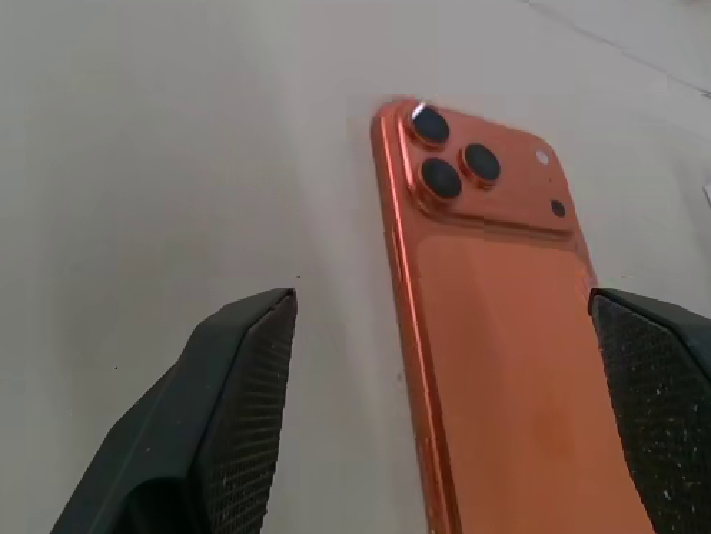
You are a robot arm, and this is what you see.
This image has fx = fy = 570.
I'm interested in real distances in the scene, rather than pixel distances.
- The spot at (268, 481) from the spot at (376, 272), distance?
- approximately 8.3cm
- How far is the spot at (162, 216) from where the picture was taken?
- approximately 13.8cm
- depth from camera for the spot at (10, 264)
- approximately 12.0cm
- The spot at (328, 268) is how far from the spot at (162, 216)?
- approximately 4.4cm
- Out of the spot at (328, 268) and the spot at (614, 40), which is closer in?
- the spot at (328, 268)
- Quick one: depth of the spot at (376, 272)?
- approximately 16.0cm
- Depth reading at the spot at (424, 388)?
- approximately 14.4cm
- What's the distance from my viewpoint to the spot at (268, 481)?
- approximately 8.5cm
